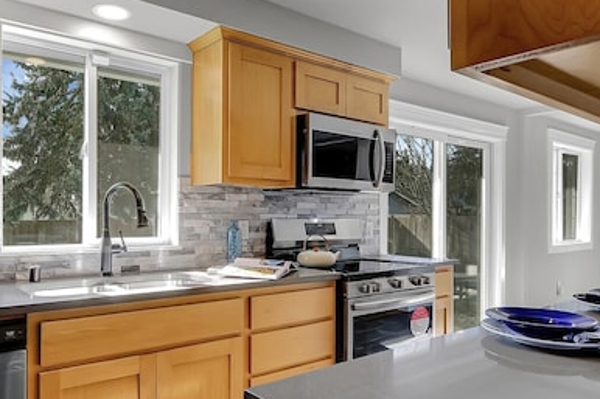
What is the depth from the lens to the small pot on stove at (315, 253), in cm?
297.7
